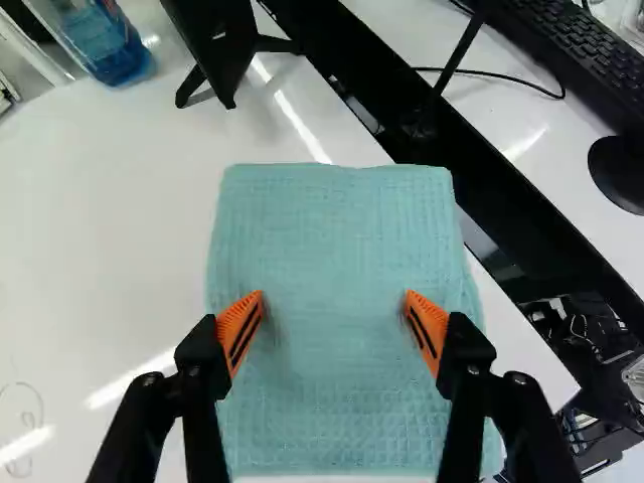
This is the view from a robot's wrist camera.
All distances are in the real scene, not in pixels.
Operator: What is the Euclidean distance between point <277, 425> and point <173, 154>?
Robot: 26.3 cm
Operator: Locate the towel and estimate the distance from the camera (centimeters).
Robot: <332, 227>, 20.5 cm
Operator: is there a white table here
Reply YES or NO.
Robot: YES
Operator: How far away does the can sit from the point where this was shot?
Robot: no can visible
